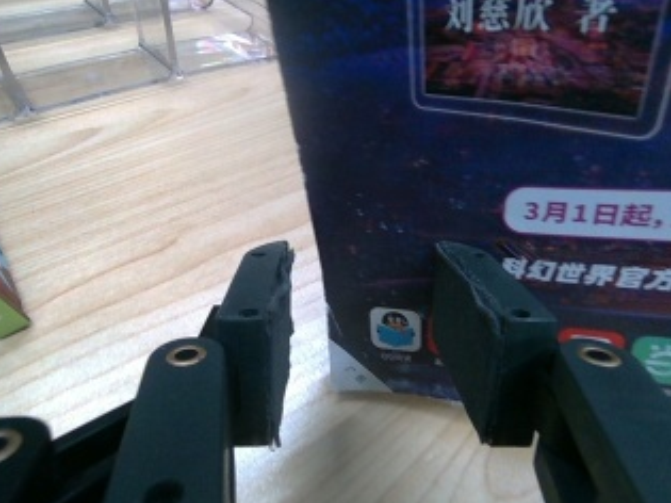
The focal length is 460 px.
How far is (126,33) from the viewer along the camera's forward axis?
0.30 m

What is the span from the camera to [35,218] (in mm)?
175

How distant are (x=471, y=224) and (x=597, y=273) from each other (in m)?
0.03

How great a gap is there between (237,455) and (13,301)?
0.08m

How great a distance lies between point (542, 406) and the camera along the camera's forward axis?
0.07 m

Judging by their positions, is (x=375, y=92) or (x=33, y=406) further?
(x=33, y=406)

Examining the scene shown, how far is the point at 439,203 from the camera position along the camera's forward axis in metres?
0.09

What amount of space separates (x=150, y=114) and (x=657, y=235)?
0.742 feet

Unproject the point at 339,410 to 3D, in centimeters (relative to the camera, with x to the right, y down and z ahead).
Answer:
(0.1, 4.5, 13.1)

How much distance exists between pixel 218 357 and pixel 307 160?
0.128 ft

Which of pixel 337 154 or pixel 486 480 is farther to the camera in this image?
pixel 486 480

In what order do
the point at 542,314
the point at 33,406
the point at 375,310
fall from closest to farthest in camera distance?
the point at 542,314 → the point at 375,310 → the point at 33,406

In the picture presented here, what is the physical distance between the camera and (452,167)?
8.1cm

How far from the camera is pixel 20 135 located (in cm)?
21.5

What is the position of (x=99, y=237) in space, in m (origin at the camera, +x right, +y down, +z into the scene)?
(-0.090, -0.005, 0.171)

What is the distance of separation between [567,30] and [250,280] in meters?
0.06

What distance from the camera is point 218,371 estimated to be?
0.06 metres

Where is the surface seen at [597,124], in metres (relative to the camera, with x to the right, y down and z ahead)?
(0.040, -0.020, 0.072)

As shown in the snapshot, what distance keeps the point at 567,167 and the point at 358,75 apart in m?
0.04

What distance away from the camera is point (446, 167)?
8.1 cm

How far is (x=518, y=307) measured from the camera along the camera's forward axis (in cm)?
7.2

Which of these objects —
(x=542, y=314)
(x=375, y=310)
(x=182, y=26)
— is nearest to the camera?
(x=542, y=314)
